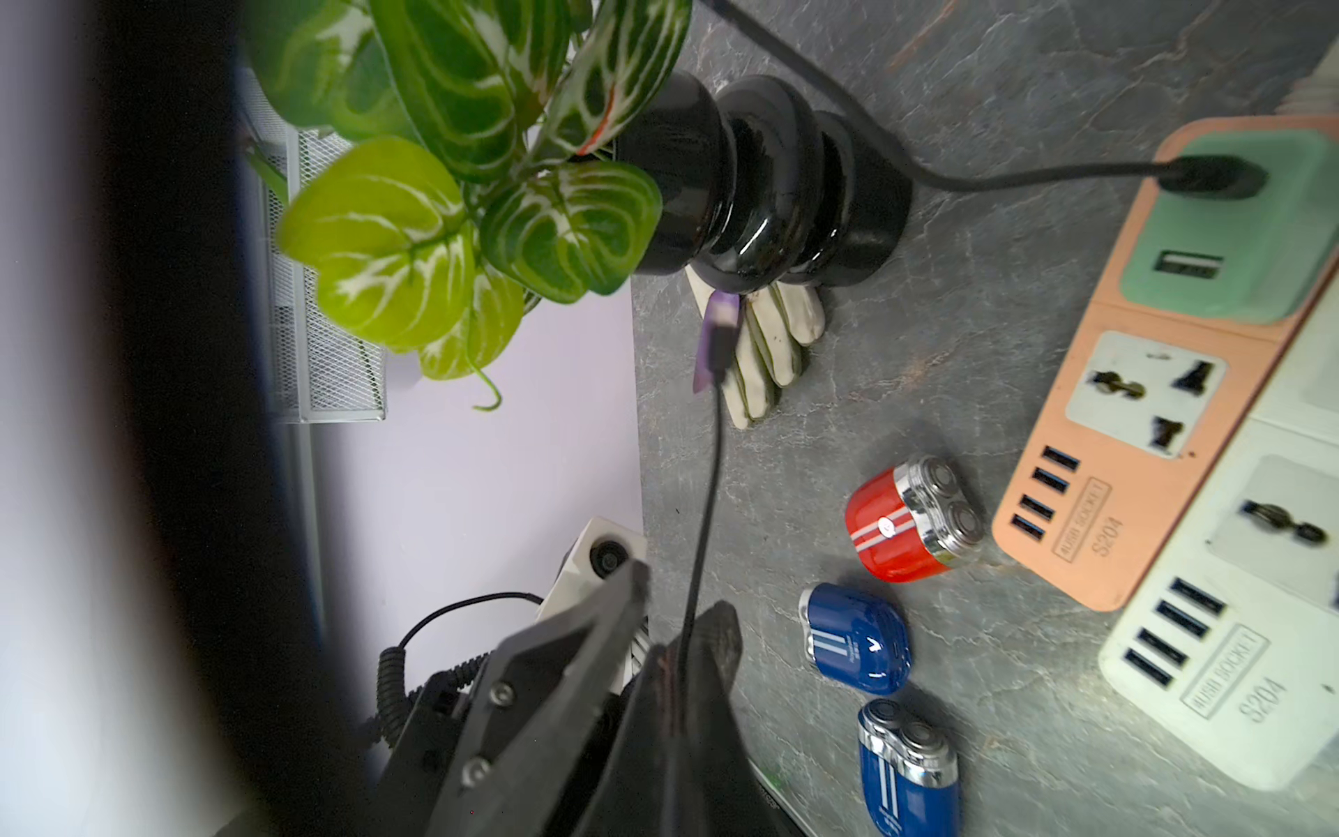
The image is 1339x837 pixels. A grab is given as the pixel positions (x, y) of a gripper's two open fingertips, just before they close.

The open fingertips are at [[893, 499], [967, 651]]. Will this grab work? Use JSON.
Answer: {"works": false, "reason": "finger_hits_object"}

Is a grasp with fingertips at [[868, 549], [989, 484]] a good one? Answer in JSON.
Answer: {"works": true}

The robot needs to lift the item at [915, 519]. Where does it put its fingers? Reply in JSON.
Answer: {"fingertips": [[893, 446], [973, 591]]}

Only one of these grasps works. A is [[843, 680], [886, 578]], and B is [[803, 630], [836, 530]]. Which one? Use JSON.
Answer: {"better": "A", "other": "slips"}

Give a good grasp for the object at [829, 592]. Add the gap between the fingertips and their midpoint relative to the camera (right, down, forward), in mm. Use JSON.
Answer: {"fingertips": [[847, 691], [849, 556]], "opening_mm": 90, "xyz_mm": [119, 137, 317]}

